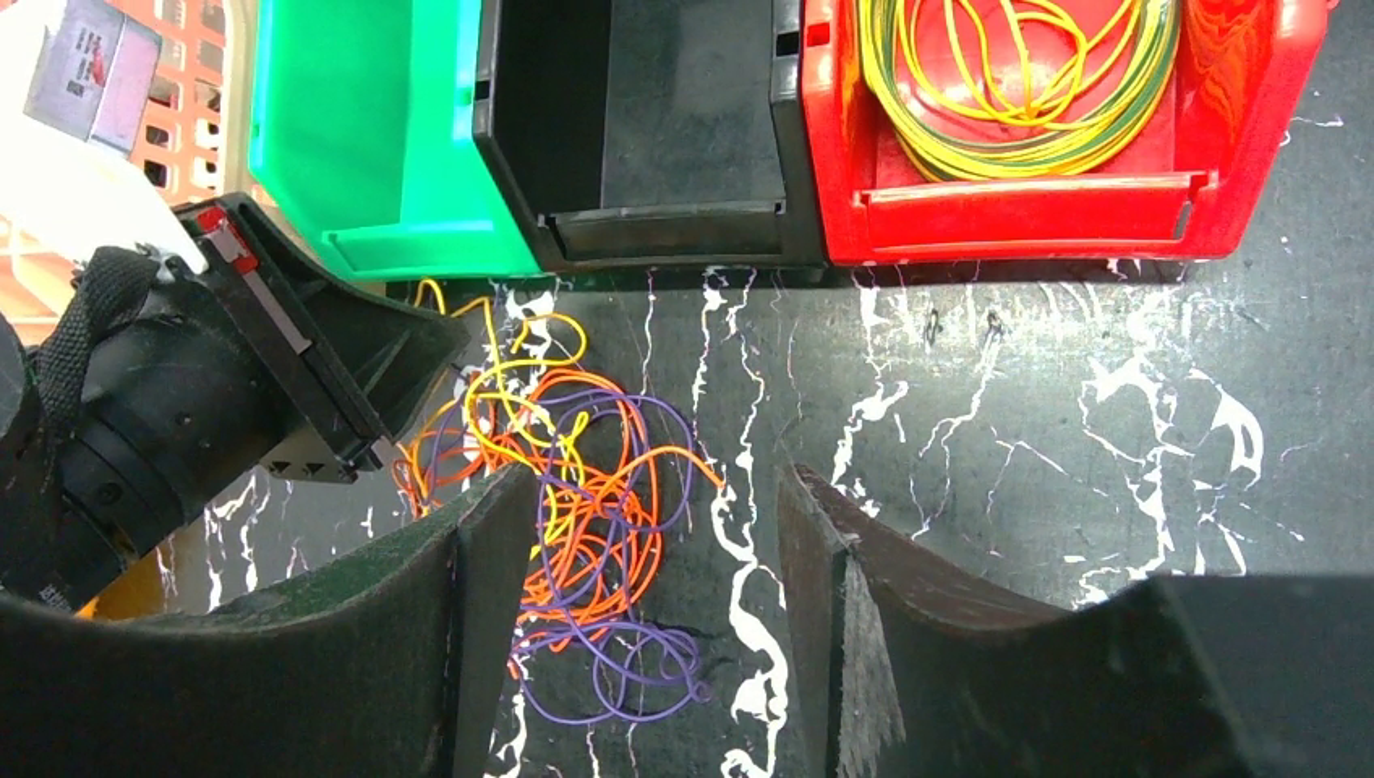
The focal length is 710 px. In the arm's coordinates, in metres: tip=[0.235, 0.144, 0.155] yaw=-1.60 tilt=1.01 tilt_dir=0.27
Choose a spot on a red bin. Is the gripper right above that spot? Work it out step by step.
Red bin: pixel (1160, 206)
Going straight down, the gripper lands at: (818, 461)
Gap right in the image ≈ 0.113 m
Gap up in the image ≈ 0.074 m
Image right, in the arm's axes = (cos(yaw), sin(yaw)) = (cos(-1.60), sin(-1.60)) = (-0.029, -1.000)
Image up, in the arm's axes = (-sin(yaw), cos(yaw)) = (1.000, -0.029)
Move = gap right · image right + gap up · image up = 0.113 · (-0.029, -1.000) + 0.074 · (1.000, -0.029) = (0.071, -0.115) m
Target = tip + move = (0.235, 0.144) + (0.071, -0.115) = (0.306, 0.029) m
Distance to move = √(0.071² + (-0.115)²) = 0.135 m
Lined up (within 0.02 m)? 0.135 ≥ 0.02, so no
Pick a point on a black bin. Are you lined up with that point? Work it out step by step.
Black bin: pixel (642, 130)
Going straight down, the gripper lands at: (818, 461)
Gap right in the image ≈ -0.072 m
Gap up in the image ≈ 0.146 m
Image right, in the arm's axes = (cos(yaw), sin(yaw)) = (cos(-1.60), sin(-1.60)) = (-0.029, -1.000)
Image up, in the arm's axes = (-sin(yaw), cos(yaw)) = (1.000, -0.029)
Move = gap right · image right + gap up · image up = -0.072 · (-0.029, -1.000) + 0.146 · (1.000, -0.029) = (0.148, 0.068) m
Target = tip + move = (0.235, 0.144) + (0.148, 0.068) = (0.383, 0.212) m
Distance to move = √(0.148² + 0.068²) = 0.163 m
Lined up (within 0.02 m)? 0.163 ≥ 0.02, so no
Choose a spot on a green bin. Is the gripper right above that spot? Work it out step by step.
Green bin: pixel (365, 161)
Going straight down, the gripper lands at: (818, 461)
Gap right in the image ≈ -0.212 m
Gap up in the image ≈ 0.148 m
Image right, in the arm's axes = (cos(yaw), sin(yaw)) = (cos(-1.60), sin(-1.60)) = (-0.029, -1.000)
Image up, in the arm's axes = (-sin(yaw), cos(yaw)) = (1.000, -0.029)
Move = gap right · image right + gap up · image up = -0.212 · (-0.029, -1.000) + 0.148 · (1.000, -0.029) = (0.154, 0.208) m
Target = tip + move = (0.235, 0.144) + (0.154, 0.208) = (0.389, 0.352) m
Distance to move = √(0.154² + 0.208²) = 0.259 m
Lined up (within 0.02 m)? 0.259 ≥ 0.02, so no
